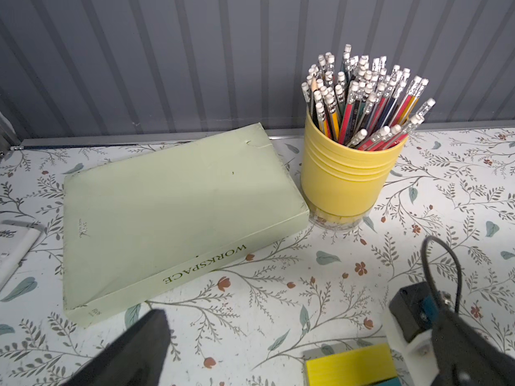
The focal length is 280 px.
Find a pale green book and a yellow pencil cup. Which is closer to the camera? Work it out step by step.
Pale green book: pixel (168, 212), depth ≈ 34.1 cm
Yellow pencil cup: pixel (345, 174), depth ≈ 29.9 cm
Depths: 29.9 < 34.1
Closer: yellow pencil cup
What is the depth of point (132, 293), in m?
0.295
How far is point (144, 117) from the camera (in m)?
0.488
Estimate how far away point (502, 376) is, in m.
0.065
